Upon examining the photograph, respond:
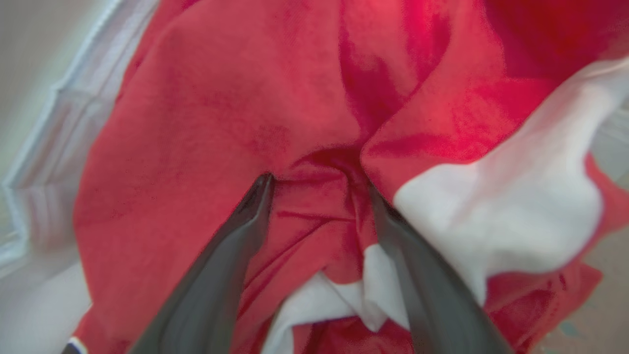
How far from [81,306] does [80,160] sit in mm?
65

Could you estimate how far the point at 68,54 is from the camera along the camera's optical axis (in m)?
0.076

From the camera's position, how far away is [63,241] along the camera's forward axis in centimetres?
9.0

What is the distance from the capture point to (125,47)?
0.089 metres

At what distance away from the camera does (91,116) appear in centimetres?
8.9

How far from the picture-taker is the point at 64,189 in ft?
0.286

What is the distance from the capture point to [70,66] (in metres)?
0.078

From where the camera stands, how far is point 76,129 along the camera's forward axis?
3.39 inches

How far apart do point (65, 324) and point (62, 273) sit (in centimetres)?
2.3

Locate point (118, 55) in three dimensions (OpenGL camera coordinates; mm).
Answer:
(-76, 43, -89)

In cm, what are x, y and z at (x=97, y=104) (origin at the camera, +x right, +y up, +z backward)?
(-8.5, 2.5, -8.9)

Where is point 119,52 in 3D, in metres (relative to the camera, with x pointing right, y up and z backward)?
(-0.076, 0.044, -0.088)

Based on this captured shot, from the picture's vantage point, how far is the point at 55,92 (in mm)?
77

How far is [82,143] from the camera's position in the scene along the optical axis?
89mm

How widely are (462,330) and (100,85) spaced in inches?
5.45
